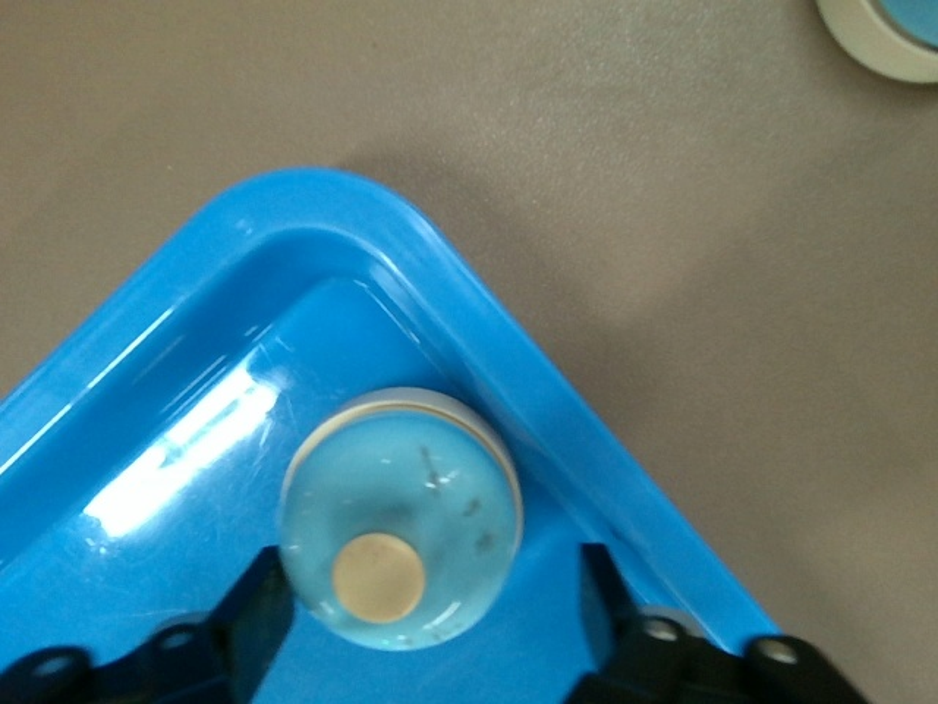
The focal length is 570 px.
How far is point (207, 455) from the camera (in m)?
0.16
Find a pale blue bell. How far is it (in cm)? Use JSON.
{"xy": [399, 531], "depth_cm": 12.1}
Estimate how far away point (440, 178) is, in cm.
15.1
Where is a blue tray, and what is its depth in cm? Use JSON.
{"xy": [482, 352], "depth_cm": 12.4}
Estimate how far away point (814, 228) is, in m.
0.15
